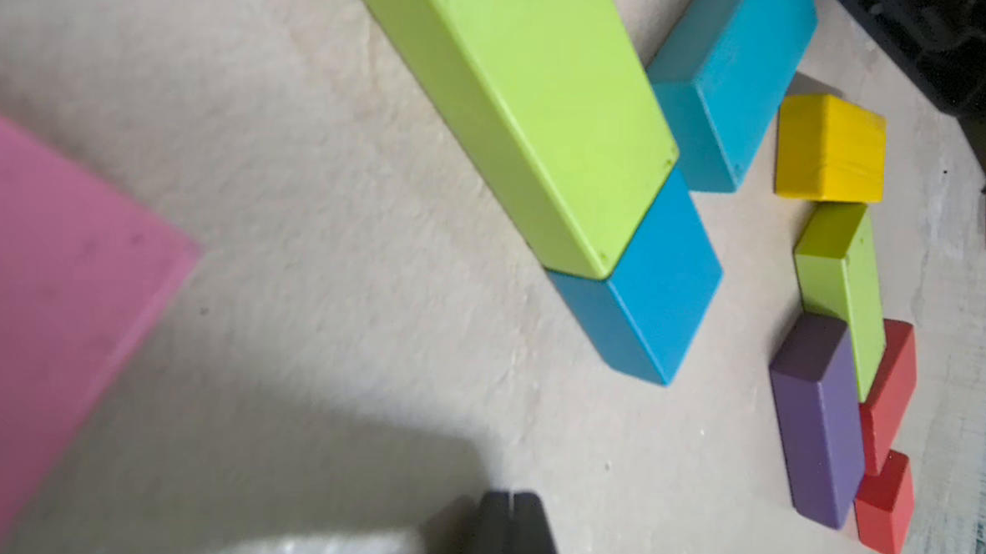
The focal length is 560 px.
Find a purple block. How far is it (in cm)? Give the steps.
Location: (813, 367)
Edges: (805, 313), (830, 527)
Apparent span = √((830 - 805)² + (527 - 313)²) = 215 px
Physical span ≈ 6.7 cm
Distance = focal length · physical span / apparent span = 560 · 6.7 / 215 = 17.5 cm
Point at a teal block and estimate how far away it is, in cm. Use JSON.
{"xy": [724, 64], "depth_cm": 11.3}
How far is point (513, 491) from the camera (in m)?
0.095
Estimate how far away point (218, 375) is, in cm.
6.3
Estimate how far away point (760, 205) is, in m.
0.159
